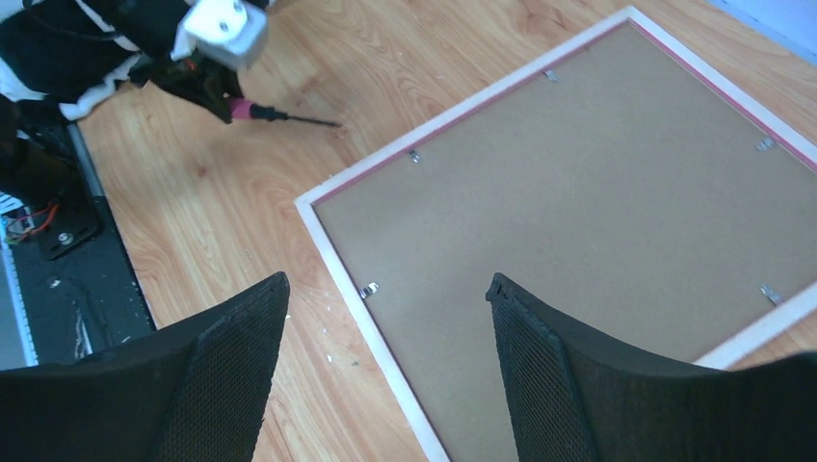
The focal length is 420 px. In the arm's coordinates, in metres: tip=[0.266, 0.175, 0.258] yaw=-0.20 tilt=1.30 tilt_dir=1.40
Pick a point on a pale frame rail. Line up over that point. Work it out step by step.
Pale frame rail: pixel (795, 308)
Going straight down, the gripper lands at: (430, 362)
Error right in the picture: about 0.291 m
Error up in the picture: about 0.034 m
Picture right, in the arm's axes = (cos(yaw), sin(yaw)) = (cos(-0.20), sin(-0.20)) = (0.980, -0.199)
Picture up, in the arm's axes = (-sin(yaw), cos(yaw)) = (0.199, 0.980)
Move = error right * picture right + error up * picture up = 0.291 * (0.980, -0.199) + 0.034 * (0.199, 0.980) = (0.292, -0.025) m
Goal = tip + move = (0.266, 0.175) + (0.292, -0.025) = (0.558, 0.150) m
Distance to move = sqrt(0.292^2 + (-0.025)^2) = 0.293 m
Lined up already (within 0.02 m)? 0.293 >= 0.02, so no
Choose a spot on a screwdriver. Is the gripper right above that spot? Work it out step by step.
Screwdriver: pixel (248, 111)
Going straight down, the gripper lands at: (430, 362)
Error right in the picture: about -0.182 m
Error up in the picture: about 0.249 m
Picture right, in the arm's axes = (cos(yaw), sin(yaw)) = (cos(-0.20), sin(-0.20)) = (0.980, -0.199)
Picture up, in the arm's axes = (-sin(yaw), cos(yaw)) = (0.199, 0.980)
Move = error right * picture right + error up * picture up = -0.182 * (0.980, -0.199) + 0.249 * (0.199, 0.980) = (-0.129, 0.280) m
Goal = tip + move = (0.266, 0.175) + (-0.129, 0.280) = (0.137, 0.455) m
Distance to move = sqrt((-0.129)^2 + 0.280^2) = 0.308 m
Lined up (within 0.02 m)? 0.308 >= 0.02, so no
